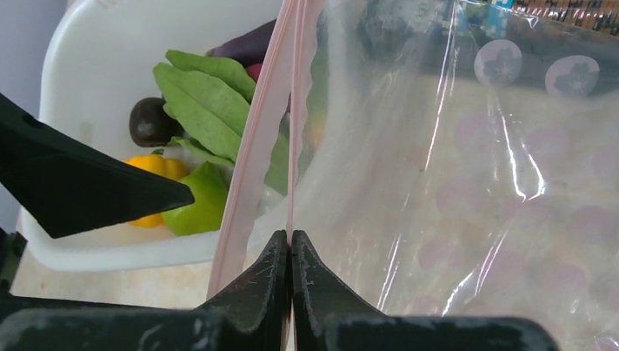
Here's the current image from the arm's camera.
(1) Does the camera see point (x=549, y=255) from a shorter distance than point (x=88, y=165)? Write 1 for yes and 0 for no.
Solution: 0
(2) Okay, point (x=384, y=246) versus point (x=149, y=348): which one's closer to the camera?
Solution: Point (x=149, y=348)
(3) Looking at this photo, what's the depth of point (x=125, y=299)? Roughly is fine. Spell it out.
Solution: Forty-seven centimetres
